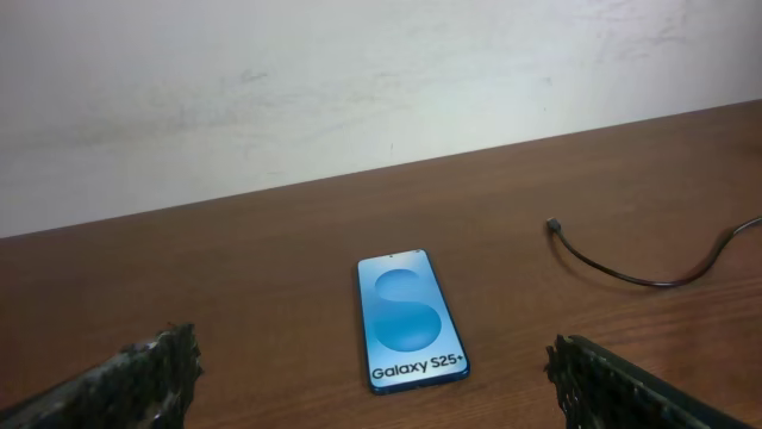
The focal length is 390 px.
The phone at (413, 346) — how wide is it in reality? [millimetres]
approximately 72 mm
